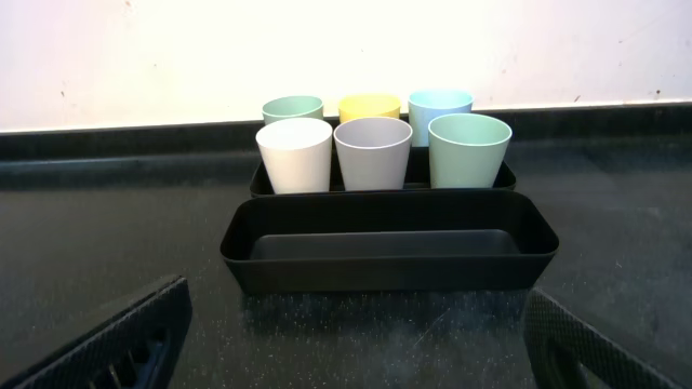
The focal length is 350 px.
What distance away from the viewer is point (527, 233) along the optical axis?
0.304 m

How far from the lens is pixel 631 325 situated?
243mm

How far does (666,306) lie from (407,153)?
0.228 m

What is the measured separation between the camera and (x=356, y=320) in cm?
26.4

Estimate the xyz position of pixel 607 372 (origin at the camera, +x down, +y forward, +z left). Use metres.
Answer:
(0.034, 0.067, -0.052)

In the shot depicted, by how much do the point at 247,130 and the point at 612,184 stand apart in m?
0.453

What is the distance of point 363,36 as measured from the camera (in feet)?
1.389

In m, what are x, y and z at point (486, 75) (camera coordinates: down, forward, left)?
(-0.152, 0.440, -0.186)

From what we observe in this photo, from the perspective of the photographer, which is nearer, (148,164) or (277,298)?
(277,298)

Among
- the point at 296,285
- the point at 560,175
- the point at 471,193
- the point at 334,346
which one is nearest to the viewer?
the point at 334,346

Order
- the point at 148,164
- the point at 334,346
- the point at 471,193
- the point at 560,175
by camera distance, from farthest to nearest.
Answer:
the point at 148,164 > the point at 560,175 > the point at 471,193 > the point at 334,346

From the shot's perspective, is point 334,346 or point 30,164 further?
point 30,164

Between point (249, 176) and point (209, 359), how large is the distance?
0.824 ft

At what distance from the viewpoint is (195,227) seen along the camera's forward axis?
1.232 ft

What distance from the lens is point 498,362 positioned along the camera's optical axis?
0.228 meters

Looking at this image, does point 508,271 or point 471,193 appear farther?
point 471,193

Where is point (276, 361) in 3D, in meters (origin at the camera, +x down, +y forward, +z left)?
(0.114, 0.240, 0.043)

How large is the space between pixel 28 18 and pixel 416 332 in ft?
1.919

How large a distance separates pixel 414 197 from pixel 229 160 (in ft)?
0.933

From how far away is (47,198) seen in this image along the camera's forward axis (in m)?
0.450

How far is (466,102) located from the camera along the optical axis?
40.1cm

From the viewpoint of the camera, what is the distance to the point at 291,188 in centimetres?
35.0

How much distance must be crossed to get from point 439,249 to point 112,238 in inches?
13.26
